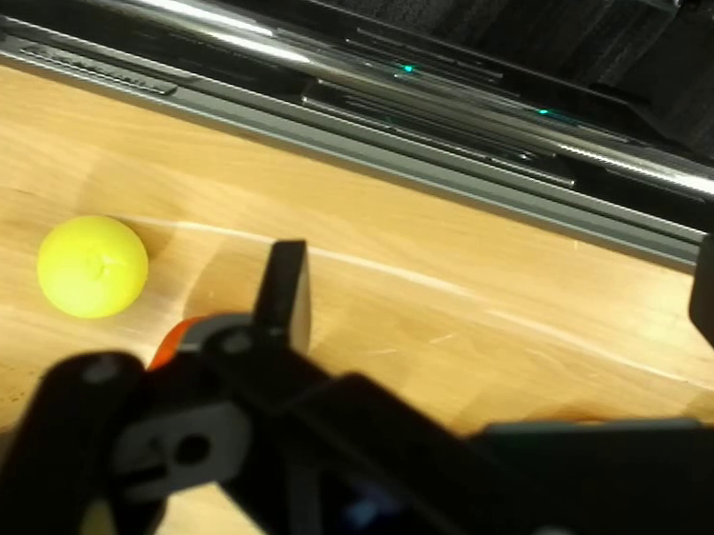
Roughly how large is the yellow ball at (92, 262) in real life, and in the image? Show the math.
Real span ≈ 5.8 cm
Endpoints: (92, 216), (92, 317)
Span in the image = 317 − 216 = 101 px
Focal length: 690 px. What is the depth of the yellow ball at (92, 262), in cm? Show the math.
Depth = focal length × real span ÷ span in the image = 690 × 5.8 ÷ 101 = 39.6 cm
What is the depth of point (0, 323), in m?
0.469
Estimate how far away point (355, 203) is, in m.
0.424
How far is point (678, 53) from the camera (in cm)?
119.1
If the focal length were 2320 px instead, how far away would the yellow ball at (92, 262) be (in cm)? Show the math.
Depth = focal length × real span ÷ span in the image = 2320 × 5.8 ÷ 101 = 133.2 cm
